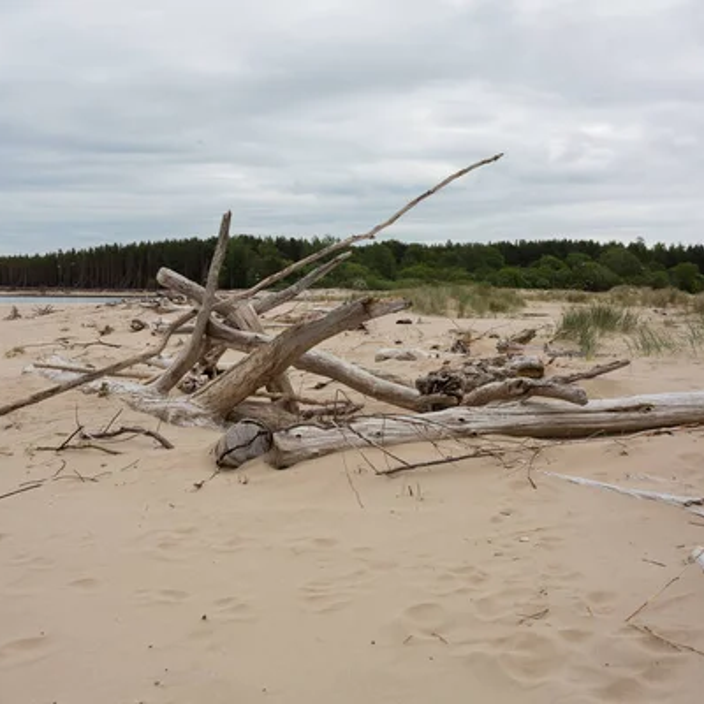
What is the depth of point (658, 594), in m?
2.79
